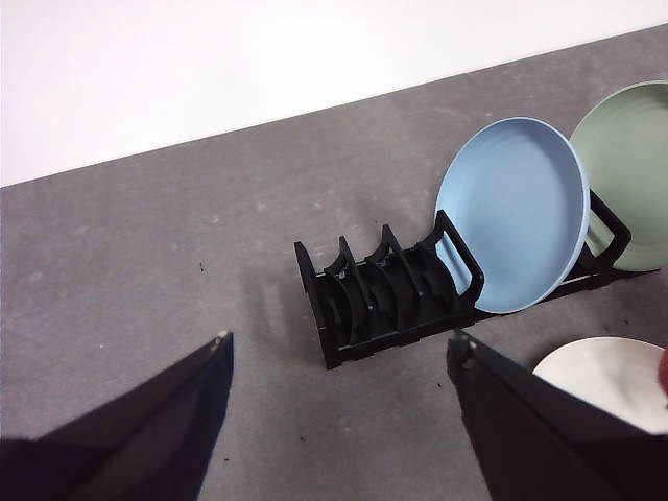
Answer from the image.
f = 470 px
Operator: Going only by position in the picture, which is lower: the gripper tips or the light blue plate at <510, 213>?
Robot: In the picture, the gripper tips appear lower than the light blue plate at <510, 213>.
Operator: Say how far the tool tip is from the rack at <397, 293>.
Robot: Roughly 15.9 in.
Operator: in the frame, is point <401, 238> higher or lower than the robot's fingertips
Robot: In the frame, point <401, 238> appears higher than the robot's fingertips.
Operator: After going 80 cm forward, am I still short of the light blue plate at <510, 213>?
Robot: no
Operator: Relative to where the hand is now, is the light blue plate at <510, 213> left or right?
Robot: I'd say right.
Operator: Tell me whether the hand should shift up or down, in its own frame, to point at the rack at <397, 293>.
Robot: Move down.
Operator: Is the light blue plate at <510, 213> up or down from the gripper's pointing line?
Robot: Shift down.
